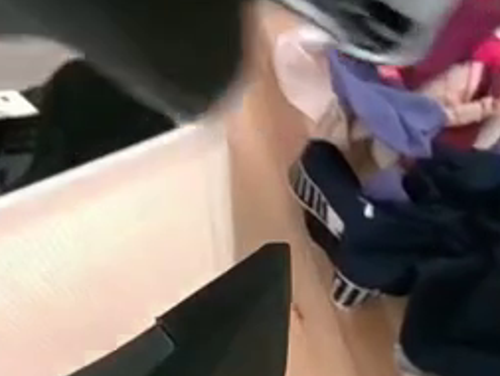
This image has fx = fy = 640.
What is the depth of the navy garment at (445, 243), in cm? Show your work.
Physical span ≈ 13.7 cm
Endpoints: (402, 330), (491, 153)
Span in pixels = √((491 - 402)² + (330 - 153)²) = 198 px
Distance = focal length · physical span / span in pixels = 640 · 13.7 / 198 = 44.3 cm
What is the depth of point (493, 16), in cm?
54.7
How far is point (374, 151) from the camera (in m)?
0.485
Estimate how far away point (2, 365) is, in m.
0.368
